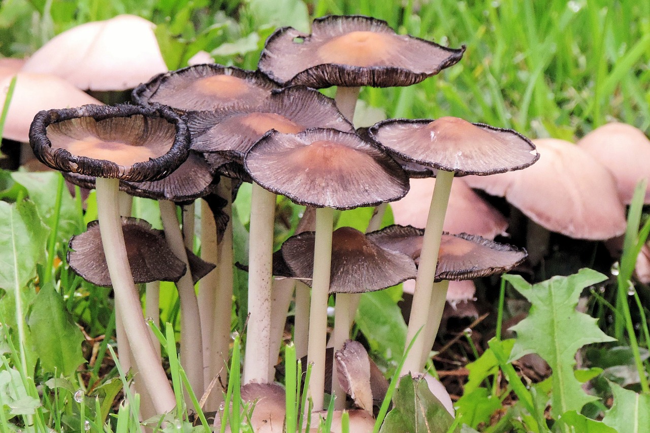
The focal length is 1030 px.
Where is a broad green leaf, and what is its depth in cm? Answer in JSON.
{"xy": [558, 333], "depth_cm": 35.5}
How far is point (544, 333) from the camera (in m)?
0.355
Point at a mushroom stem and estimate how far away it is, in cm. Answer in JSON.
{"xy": [130, 296], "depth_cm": 30.2}
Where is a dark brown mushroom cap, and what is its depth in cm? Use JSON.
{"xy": [353, 55], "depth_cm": 32.0}
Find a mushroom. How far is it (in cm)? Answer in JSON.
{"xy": [112, 162], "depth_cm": 27.5}
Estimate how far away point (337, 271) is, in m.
0.308
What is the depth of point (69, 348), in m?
0.336
